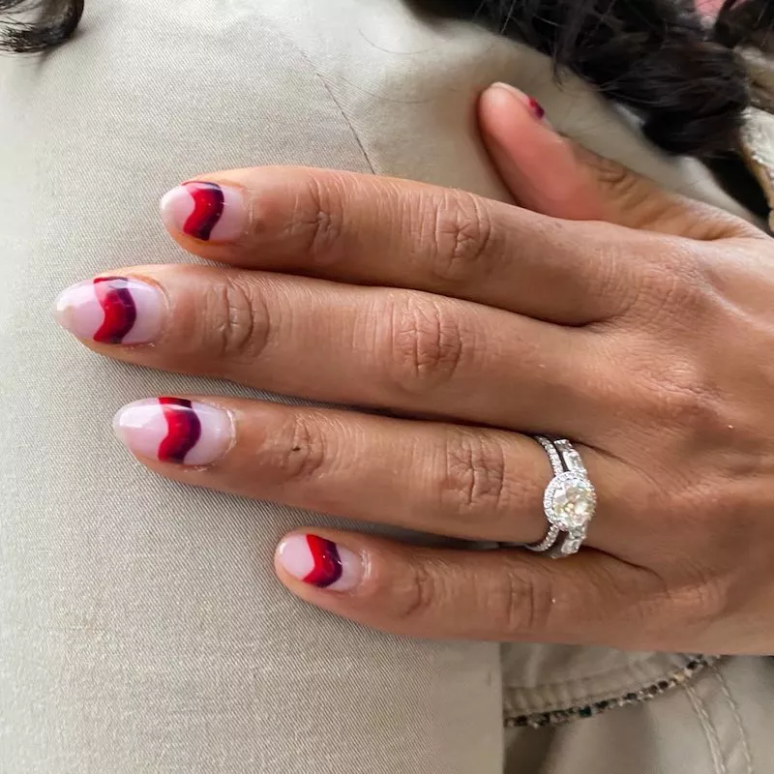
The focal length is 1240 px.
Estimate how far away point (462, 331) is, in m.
0.19
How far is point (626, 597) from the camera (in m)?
0.21
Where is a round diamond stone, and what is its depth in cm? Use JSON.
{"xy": [570, 501], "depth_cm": 19.5}
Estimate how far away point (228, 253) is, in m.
0.18
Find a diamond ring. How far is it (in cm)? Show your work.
Location: (565, 500)
Endpoints: (564, 555), (566, 440)
Span in pixels = sqrt((566 - 564)^2 + (555 - 440)^2) = 115 px
Physical span ≈ 1.8 cm
Distance from the camera = focal length * physical span / span in pixels = 1240 * 1.8 / 115 = 19.4 cm
